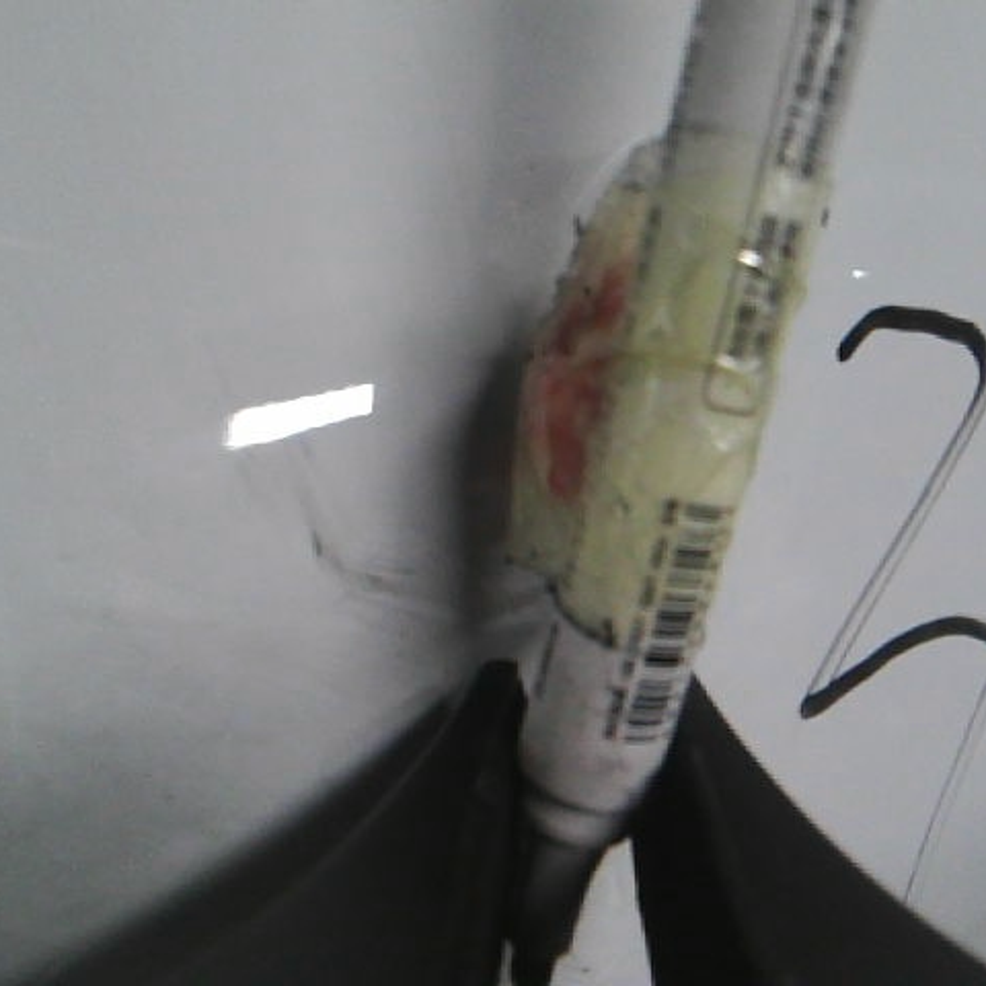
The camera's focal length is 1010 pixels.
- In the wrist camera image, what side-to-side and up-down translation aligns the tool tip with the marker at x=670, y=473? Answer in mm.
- 7 millimetres to the right; 42 millimetres up
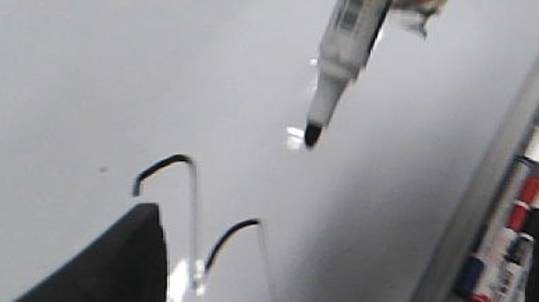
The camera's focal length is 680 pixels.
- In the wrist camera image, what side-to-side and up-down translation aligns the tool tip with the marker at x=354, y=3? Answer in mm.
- 3 millimetres to the right; 22 millimetres up
